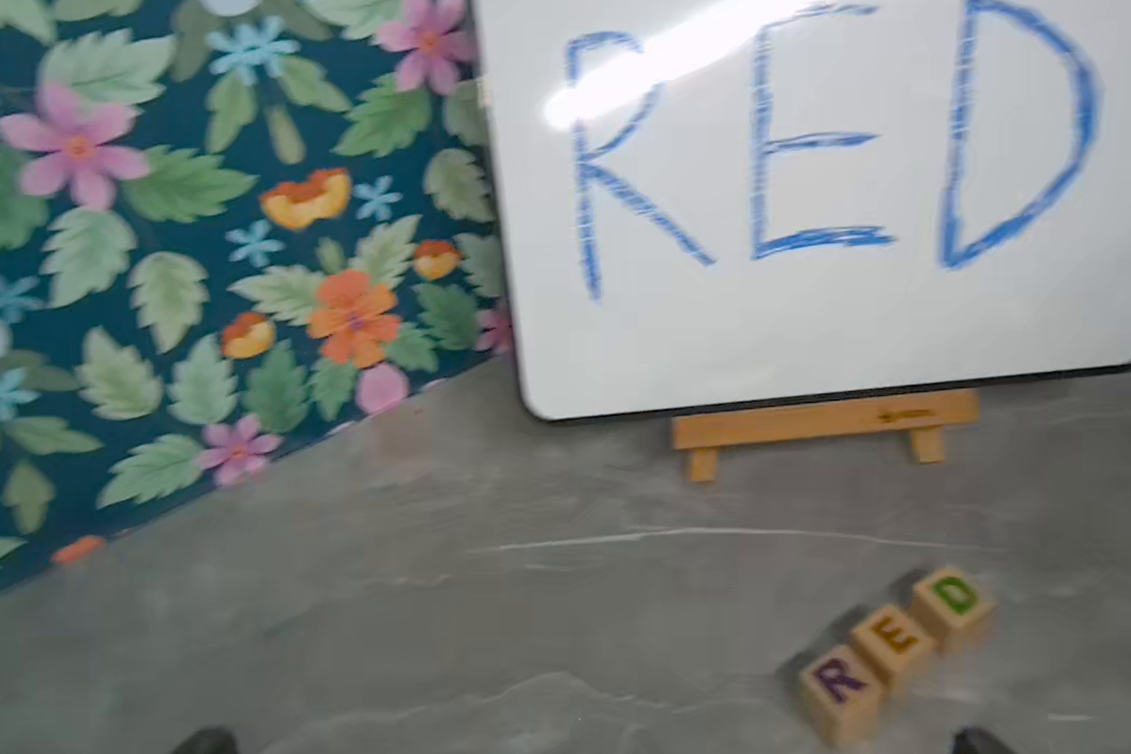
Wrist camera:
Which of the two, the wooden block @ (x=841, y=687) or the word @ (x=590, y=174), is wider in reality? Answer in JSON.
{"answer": "word"}
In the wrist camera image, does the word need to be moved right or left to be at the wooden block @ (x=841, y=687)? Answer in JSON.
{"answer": "right"}
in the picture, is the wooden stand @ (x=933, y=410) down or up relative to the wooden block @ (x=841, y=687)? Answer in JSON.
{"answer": "up"}
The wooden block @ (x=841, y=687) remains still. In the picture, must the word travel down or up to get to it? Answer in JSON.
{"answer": "down"}
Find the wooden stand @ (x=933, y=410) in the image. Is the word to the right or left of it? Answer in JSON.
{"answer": "left"}
